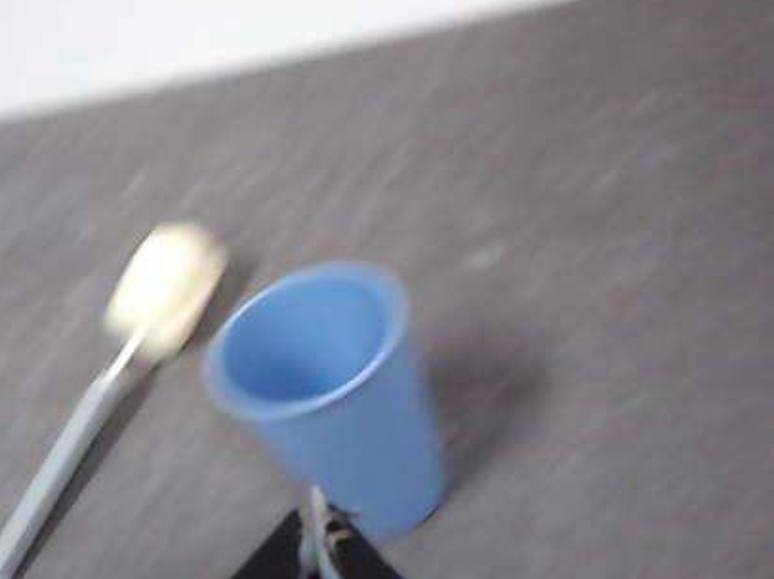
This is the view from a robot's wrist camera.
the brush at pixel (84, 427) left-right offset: Left: 13.6 cm
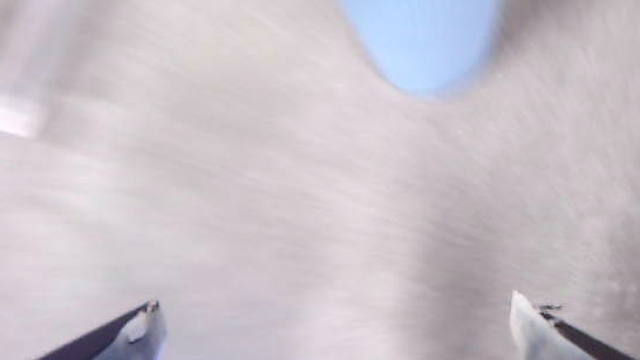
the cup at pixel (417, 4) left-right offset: Right: 2.9 cm
